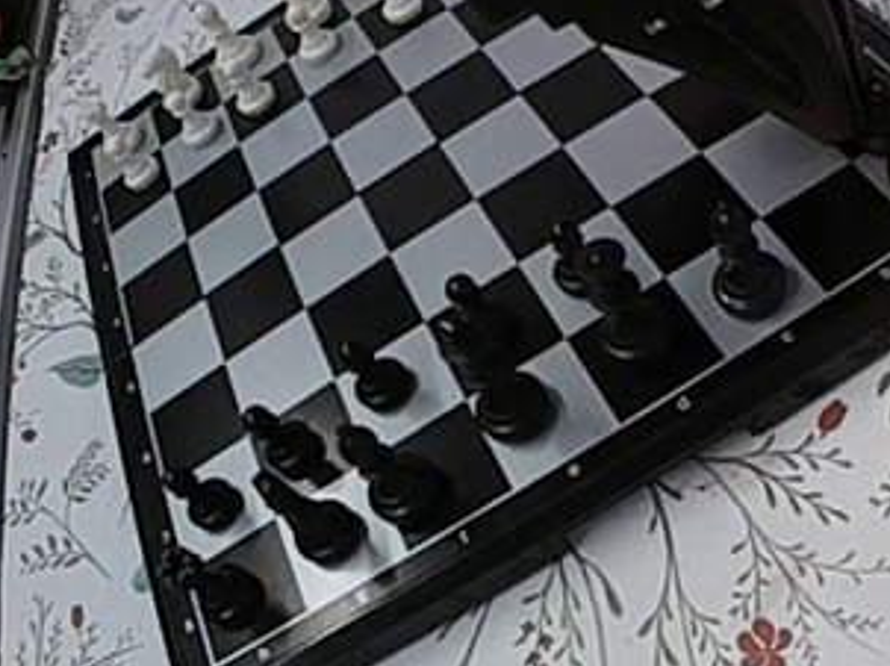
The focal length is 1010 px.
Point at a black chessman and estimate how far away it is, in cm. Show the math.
Location: (408, 490)
Endpoints: (344, 462), (450, 514)
Size in the image = sqrt((450 - 344)^2 + (514 - 462)^2) = 118 px
Actual size ≈ 3.0 cm
Depth = focal length * actual size / size in the image = 1010 * 3.0 / 118 = 25.7 cm
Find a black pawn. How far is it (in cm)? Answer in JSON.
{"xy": [381, 381], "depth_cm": 27.7}
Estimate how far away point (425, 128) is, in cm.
33.3
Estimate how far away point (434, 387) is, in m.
0.28
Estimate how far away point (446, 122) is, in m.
0.33
